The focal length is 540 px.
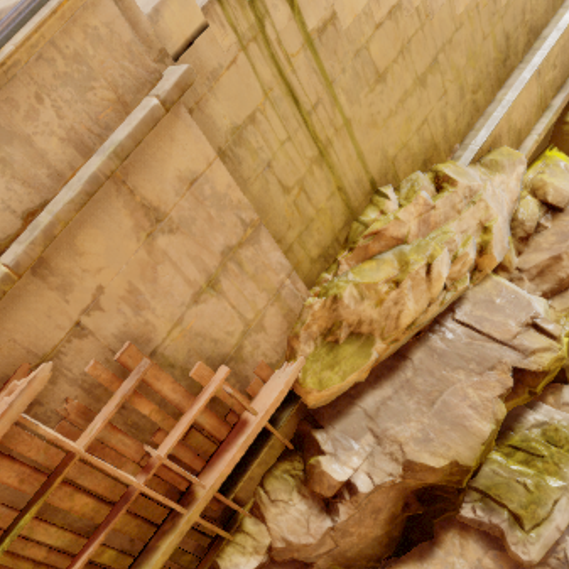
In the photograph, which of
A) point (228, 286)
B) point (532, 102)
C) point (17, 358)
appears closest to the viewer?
point (17, 358)

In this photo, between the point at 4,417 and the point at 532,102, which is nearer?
the point at 4,417

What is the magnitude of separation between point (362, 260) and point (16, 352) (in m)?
3.14

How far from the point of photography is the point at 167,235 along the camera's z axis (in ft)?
12.6

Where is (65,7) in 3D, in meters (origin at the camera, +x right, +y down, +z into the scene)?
(-1.17, -1.43, 3.12)

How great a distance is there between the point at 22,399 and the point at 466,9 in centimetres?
530

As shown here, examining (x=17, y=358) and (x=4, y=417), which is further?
(x=17, y=358)

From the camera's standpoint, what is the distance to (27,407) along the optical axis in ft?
11.0

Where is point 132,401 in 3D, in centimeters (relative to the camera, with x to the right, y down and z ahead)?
(-112, 87, 386)

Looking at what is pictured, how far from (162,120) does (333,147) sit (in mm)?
1698

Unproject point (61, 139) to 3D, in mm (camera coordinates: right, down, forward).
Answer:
(-1279, -799, 3243)

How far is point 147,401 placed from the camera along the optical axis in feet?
13.0

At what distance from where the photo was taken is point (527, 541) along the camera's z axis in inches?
176

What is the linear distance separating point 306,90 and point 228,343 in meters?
2.07

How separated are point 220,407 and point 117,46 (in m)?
2.70

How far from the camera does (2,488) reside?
3.34 m

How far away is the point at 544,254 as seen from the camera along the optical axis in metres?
5.99

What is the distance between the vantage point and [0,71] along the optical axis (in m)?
2.95

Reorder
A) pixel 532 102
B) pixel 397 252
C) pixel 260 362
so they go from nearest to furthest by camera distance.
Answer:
pixel 260 362
pixel 397 252
pixel 532 102

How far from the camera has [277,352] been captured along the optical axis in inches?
191

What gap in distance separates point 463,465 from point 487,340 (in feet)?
4.13

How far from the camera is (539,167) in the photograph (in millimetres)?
6749

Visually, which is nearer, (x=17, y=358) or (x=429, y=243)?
(x=17, y=358)
